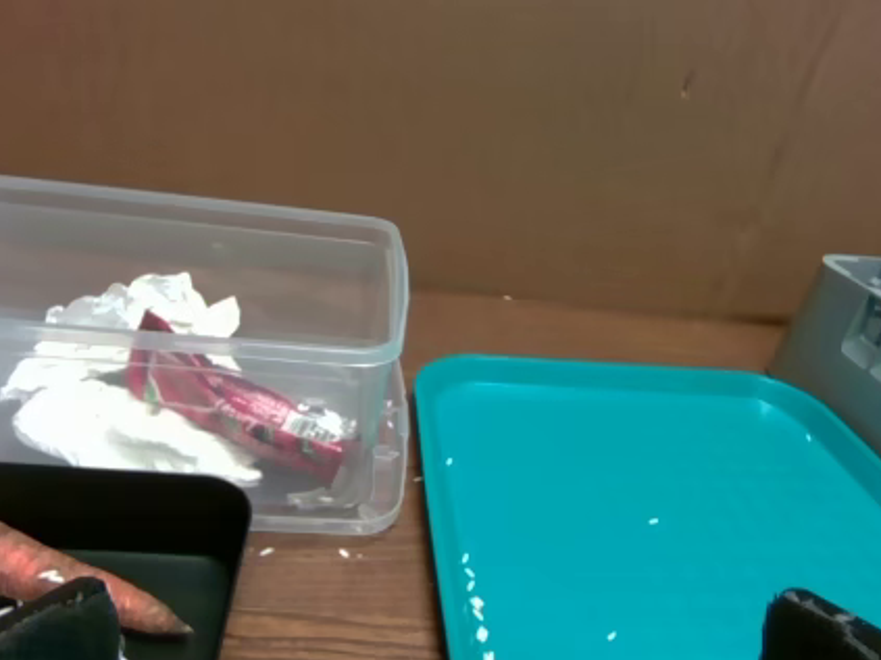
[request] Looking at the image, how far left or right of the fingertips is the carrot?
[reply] It's 6.4 inches left.
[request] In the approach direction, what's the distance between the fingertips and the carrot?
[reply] About 5.4 inches.
